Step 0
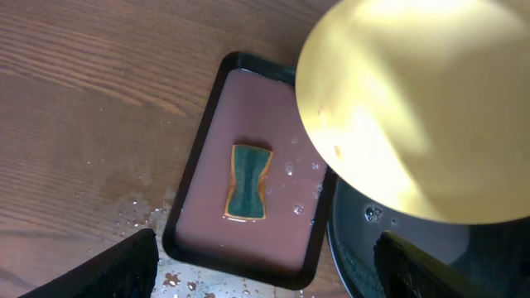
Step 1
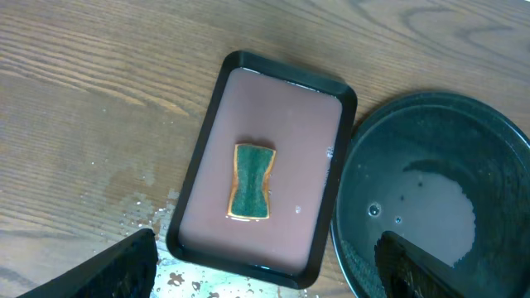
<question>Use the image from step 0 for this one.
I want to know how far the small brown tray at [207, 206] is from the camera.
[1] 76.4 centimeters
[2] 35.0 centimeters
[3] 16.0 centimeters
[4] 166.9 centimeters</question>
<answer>2</answer>
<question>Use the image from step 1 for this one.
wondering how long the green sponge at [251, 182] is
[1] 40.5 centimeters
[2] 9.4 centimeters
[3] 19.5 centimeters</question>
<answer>2</answer>
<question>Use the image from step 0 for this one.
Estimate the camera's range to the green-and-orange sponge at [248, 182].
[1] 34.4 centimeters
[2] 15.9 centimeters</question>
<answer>1</answer>
